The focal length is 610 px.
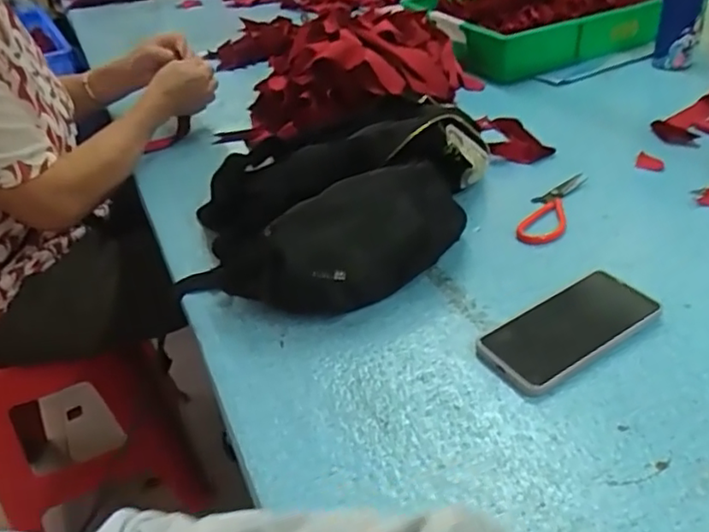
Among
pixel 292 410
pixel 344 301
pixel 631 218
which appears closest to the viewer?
pixel 292 410

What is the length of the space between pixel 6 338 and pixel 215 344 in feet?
1.70

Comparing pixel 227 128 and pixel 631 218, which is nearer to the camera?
pixel 631 218

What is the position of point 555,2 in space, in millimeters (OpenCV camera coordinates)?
(391, -513, 1179)

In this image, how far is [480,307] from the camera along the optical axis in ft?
1.93

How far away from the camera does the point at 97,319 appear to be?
3.132ft

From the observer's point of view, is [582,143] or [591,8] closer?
[582,143]

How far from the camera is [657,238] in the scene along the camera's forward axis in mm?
639

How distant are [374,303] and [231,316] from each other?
0.468ft

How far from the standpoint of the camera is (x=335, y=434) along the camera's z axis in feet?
1.60

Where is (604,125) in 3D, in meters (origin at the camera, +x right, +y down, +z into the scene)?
(0.364, -0.205, 0.881)

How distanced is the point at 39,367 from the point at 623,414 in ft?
2.77

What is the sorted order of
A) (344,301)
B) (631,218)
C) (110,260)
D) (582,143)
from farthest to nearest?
(110,260)
(582,143)
(631,218)
(344,301)

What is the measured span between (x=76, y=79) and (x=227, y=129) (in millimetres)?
244

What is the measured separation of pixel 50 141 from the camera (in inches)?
29.69

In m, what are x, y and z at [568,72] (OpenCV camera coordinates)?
(0.364, -0.330, 1.031)

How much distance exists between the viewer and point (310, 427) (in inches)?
19.51

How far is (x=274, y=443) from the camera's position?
48.4 centimetres

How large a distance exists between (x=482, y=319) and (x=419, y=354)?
0.07m

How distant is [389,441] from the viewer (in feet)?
1.57

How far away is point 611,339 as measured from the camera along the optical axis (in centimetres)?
52.6

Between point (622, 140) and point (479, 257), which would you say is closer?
point (479, 257)

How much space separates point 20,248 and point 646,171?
32.80 inches
